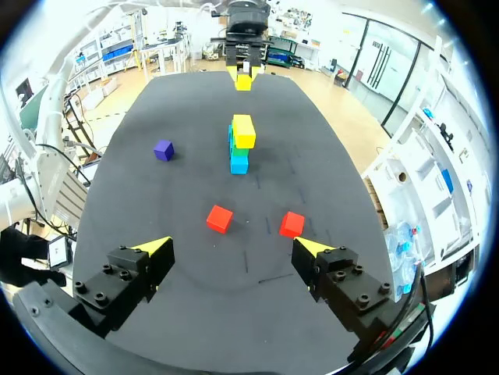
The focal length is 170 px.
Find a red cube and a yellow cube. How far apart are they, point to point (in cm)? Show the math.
Red cube: at (219, 219), depth ~ 23.7 cm
Yellow cube: at (245, 136), depth ~ 25.7 cm
Difference across the image ~ 13.3 cm
Depth difference = 25.7 - 23.7 = 2.0 cm
Total distance = sqrt(difference across the image**2 + depth difference**2) = sqrt(13.3**2 + 2.0**2) = 13.4 cm
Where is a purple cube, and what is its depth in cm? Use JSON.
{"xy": [164, 150], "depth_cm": 30.1}
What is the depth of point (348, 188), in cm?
33.2
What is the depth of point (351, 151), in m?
1.67
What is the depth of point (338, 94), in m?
2.79
